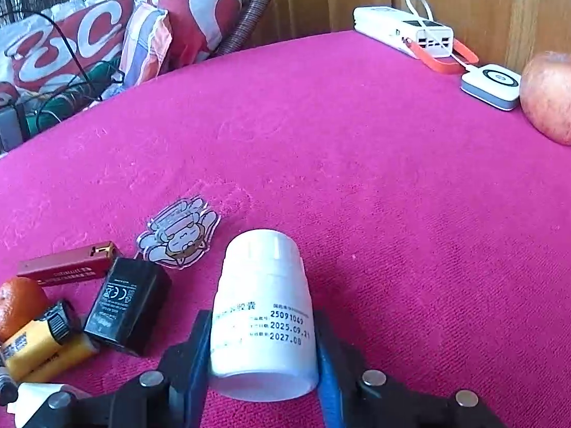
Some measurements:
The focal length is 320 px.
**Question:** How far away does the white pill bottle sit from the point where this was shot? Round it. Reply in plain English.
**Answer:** In camera coordinates, the white pill bottle has a depth of 9 centimeters.

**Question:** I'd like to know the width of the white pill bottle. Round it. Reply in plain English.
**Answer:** From the image, the width of the white pill bottle is estimated at 3 centimeters.

